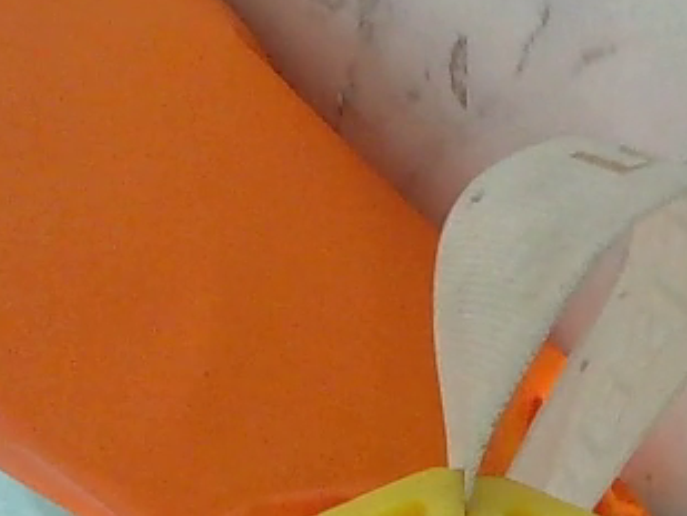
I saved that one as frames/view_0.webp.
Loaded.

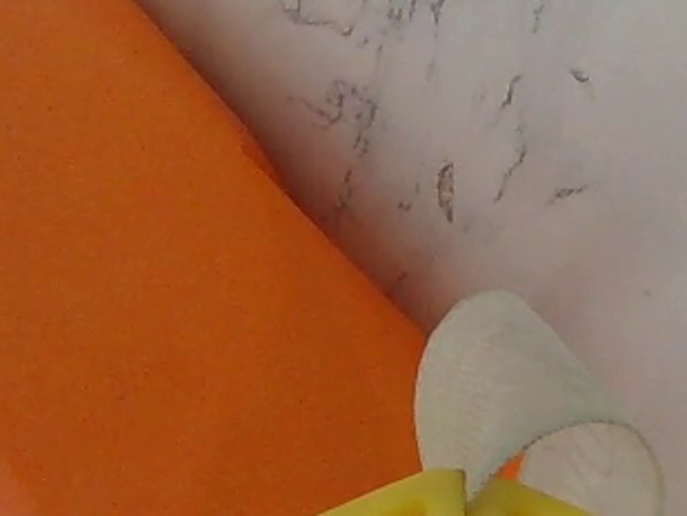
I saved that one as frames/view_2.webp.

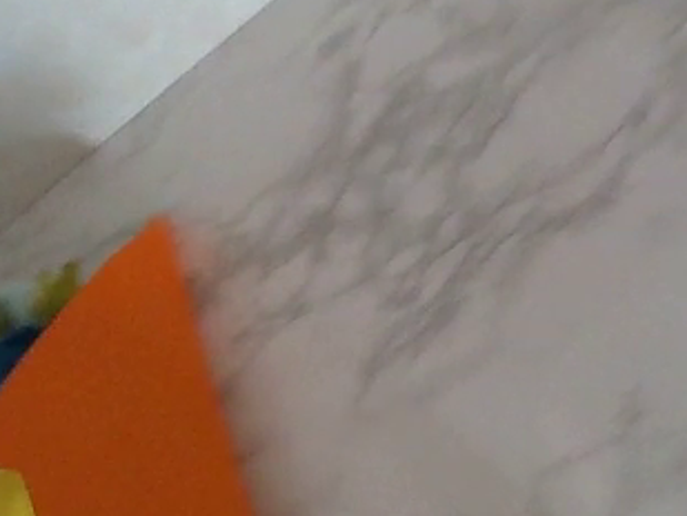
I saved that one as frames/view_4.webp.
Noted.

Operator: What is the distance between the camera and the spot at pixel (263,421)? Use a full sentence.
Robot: The camera's distance to the spot at pixel (263,421) comes out to 47.1 cm.
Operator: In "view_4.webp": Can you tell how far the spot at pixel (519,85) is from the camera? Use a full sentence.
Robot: Relative to the camera, the spot at pixel (519,85) sits at a depth of 44.3 cm.
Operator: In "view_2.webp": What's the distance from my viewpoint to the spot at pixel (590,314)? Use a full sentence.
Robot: The range from the camera to the spot at pixel (590,314) is 16.9 cm.
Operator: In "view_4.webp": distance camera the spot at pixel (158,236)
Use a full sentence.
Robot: The depth of the spot at pixel (158,236) is 53.1 cm.
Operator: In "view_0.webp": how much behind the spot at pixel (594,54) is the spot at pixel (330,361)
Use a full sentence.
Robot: The depth gap between the spot at pixel (594,54) and the farther spot at pixel (330,361) is 2.8 cm.
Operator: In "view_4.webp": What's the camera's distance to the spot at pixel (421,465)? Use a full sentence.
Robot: The spot at pixel (421,465) lies at roughly 41.3 cm from the camera.
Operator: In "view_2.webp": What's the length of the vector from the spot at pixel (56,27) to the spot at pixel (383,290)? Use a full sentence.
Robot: The spot at pixel (56,27) and the spot at pixel (383,290) are 10.4 cm apart.
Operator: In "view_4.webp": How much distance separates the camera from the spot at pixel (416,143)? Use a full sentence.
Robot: The z-distance from the camera to the spot at pixel (416,143) is 46.9 cm.
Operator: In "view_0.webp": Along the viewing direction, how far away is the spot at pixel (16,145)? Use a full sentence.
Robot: From the lens, the spot at pixel (16,145) is about 18.4 cm away.
